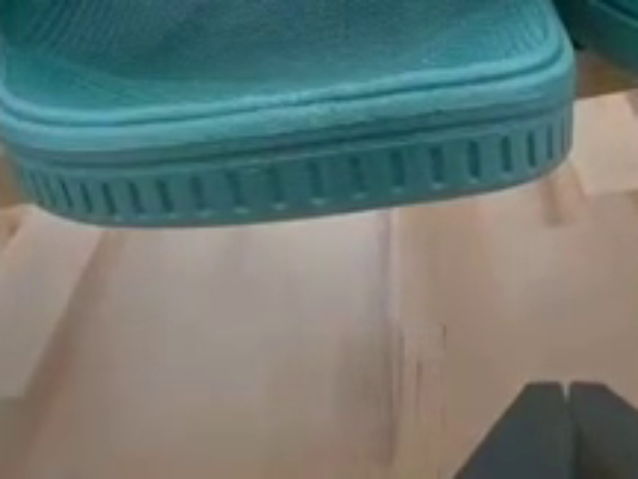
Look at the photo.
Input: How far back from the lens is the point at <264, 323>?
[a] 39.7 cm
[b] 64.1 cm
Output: [a] 39.7 cm
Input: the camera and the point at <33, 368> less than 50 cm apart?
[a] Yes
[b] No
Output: [a] Yes
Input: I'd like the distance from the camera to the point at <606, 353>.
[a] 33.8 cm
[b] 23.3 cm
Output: [a] 33.8 cm
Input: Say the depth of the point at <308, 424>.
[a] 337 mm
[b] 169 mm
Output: [a] 337 mm
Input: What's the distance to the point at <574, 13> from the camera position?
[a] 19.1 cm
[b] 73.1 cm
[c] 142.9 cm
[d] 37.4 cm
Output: [a] 19.1 cm
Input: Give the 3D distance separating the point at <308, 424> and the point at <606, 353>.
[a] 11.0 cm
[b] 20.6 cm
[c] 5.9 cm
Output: [a] 11.0 cm
